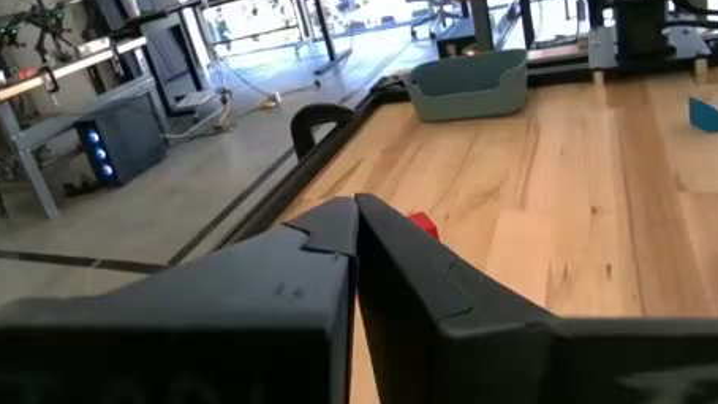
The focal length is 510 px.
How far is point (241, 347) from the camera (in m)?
0.035
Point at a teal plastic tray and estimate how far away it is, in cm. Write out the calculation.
Pixel: (489, 92)
Edge pixels: (409, 93), (525, 80)
Span in the image = sqrt((525 - 409)**2 + (93 - 80)**2) = 117 px
Real span ~ 14.3 cm
Depth = focal length * real span / span in the image = 510 * 14.3 / 117 = 62.3 cm
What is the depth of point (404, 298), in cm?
6.8
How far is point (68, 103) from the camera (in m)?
3.625
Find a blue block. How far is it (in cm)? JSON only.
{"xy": [710, 121], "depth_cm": 47.7}
